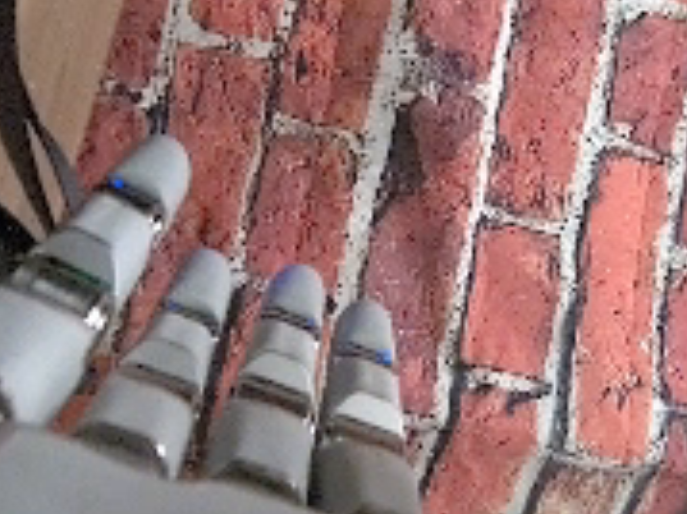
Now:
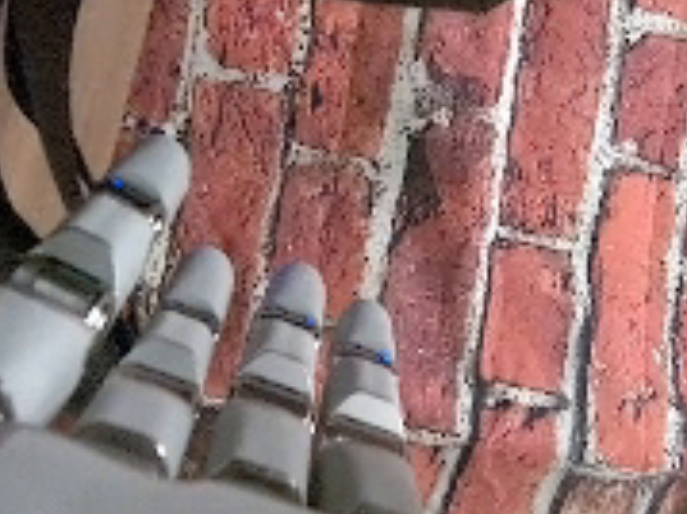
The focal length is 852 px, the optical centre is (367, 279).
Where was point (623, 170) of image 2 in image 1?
[615, 153]
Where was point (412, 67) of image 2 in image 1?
[401, 37]
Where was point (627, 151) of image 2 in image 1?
[620, 133]
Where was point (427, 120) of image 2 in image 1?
[416, 94]
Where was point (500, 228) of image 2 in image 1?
[487, 207]
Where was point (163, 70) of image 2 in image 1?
[143, 33]
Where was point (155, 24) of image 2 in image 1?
out of view
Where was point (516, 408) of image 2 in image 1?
[496, 392]
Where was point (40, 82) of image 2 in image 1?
out of view
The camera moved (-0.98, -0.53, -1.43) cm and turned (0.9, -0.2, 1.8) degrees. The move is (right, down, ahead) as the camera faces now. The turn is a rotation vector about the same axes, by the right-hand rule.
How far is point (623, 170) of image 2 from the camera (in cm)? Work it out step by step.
Same point in image 1: (615, 153)
Lens distortion: small, but non-square pixels can throw off triangulation
Depth: about 56.7 cm
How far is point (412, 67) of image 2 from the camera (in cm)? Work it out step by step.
Same point in image 1: (401, 37)
Lens distortion: small, but non-square pixels can throw off triangulation
Depth: about 53.5 cm
